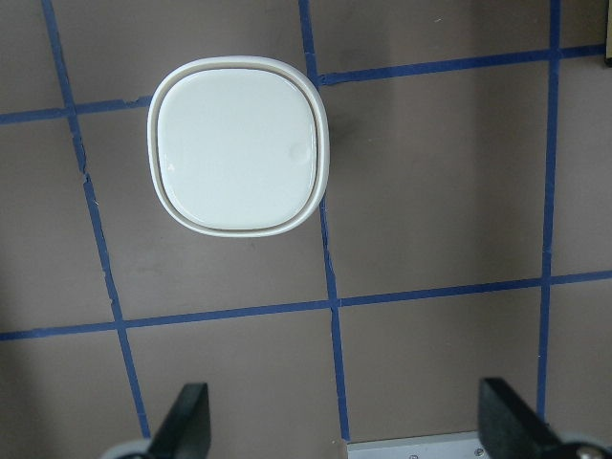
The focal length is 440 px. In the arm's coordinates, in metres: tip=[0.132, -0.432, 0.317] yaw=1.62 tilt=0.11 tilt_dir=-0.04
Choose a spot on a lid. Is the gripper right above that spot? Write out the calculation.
Lid: pixel (239, 143)
Where the gripper would land: (322, 223)
Gap right in the image ≈ -0.062 m
Gap up in the image ≈ 0.087 m
Image right, in the arm's axes = (cos(yaw), sin(yaw)) = (cos(1.62), sin(1.62)) = (-0.049, 0.999)
Image up, in the arm's axes = (-sin(yaw), cos(yaw)) = (-0.999, -0.049)
Move = gap right × image right + gap up × image up = -0.062 × (-0.049, 0.999) + 0.087 × (-0.999, -0.049) = (-0.084, -0.066) m
Goal = tip + move = (0.132, -0.432) + (-0.084, -0.066) = (0.048, -0.498) m
Length of the move = √((-0.084)² + (-0.066)²) = 0.107 m
Lined up (within 0.02 m)? 0.107 ≥ 0.02, so no
